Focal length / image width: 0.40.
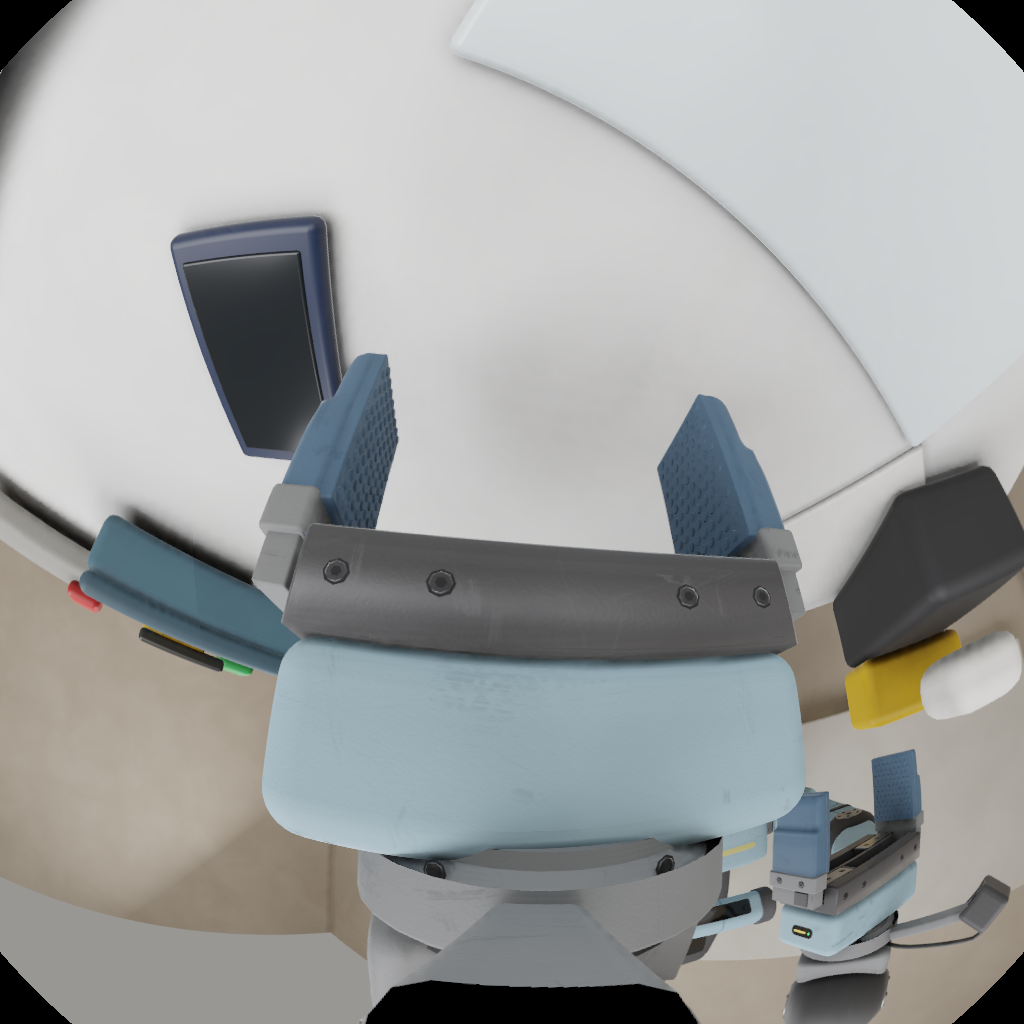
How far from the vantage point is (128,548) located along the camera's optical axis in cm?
24.0

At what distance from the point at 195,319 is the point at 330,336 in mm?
64

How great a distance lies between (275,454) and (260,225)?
4.86 inches

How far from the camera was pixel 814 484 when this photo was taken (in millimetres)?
211

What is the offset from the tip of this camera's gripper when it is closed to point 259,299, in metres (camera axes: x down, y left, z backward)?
(-0.047, 0.103, 0.011)

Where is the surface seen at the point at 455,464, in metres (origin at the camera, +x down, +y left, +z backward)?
(-0.025, 0.030, -0.212)

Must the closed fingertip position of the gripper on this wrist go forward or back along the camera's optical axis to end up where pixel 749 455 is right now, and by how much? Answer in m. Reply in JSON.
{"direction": "back", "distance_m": 0.026}

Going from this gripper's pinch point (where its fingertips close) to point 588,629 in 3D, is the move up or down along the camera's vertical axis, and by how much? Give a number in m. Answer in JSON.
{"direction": "down", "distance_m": 0.050}

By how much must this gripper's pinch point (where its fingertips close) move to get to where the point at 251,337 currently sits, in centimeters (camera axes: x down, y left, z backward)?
(-3.9, 11.4, -0.2)

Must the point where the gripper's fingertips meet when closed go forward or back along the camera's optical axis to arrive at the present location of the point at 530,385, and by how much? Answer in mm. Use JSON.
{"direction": "forward", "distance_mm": 40}

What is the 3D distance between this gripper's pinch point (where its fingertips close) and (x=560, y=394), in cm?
4.9

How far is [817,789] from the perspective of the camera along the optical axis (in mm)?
827

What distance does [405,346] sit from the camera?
15.1 cm

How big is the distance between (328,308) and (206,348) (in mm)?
65

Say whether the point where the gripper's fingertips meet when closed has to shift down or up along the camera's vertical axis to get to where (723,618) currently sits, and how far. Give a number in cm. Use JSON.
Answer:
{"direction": "down", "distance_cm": 5.1}

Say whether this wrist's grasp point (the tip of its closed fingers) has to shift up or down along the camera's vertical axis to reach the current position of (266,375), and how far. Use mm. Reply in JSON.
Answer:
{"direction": "up", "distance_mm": 27}

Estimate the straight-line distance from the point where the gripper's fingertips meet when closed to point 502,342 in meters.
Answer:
0.043

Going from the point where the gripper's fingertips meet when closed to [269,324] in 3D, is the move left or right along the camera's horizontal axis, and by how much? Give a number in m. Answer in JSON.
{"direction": "left", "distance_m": 0.103}

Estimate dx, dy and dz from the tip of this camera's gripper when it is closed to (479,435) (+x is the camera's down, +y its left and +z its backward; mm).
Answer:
(-5, 25, -66)

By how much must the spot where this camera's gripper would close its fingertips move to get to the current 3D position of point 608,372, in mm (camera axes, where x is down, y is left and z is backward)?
(-27, -31, -32)
